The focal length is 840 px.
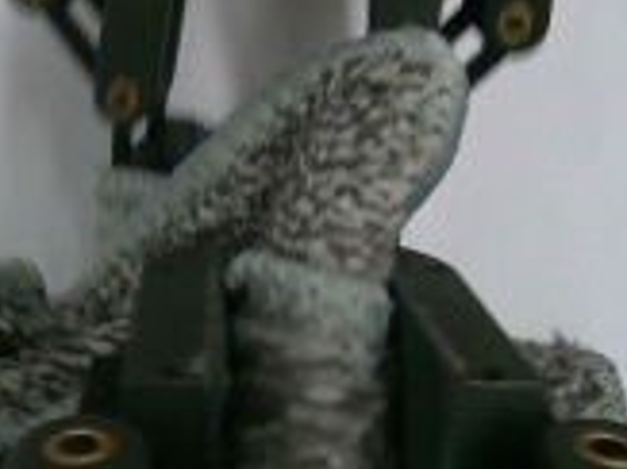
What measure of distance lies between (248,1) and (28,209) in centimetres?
7.4

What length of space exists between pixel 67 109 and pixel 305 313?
12.4 cm

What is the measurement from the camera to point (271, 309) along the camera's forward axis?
9.2 cm

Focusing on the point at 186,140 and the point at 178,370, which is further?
the point at 186,140

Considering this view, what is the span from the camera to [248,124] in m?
0.105

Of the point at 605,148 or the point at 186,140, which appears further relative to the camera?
the point at 605,148

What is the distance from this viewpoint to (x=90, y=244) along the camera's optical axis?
185 millimetres

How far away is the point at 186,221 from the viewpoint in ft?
0.363

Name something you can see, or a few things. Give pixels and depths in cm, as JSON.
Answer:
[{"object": "grey fleece pouch", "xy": [309, 374], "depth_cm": 8.9}]

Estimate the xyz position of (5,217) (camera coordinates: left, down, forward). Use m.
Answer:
(0.071, -0.004, 0.185)

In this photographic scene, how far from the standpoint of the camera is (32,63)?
0.645 ft

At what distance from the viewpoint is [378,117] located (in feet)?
0.324

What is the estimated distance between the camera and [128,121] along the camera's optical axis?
14.1 centimetres

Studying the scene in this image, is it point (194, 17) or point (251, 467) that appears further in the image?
point (194, 17)

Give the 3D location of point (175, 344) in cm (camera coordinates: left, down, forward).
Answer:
(1.3, 1.1, 7.9)

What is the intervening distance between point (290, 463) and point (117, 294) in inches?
1.49

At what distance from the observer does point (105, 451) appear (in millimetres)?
66

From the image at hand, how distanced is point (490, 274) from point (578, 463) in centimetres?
12.7
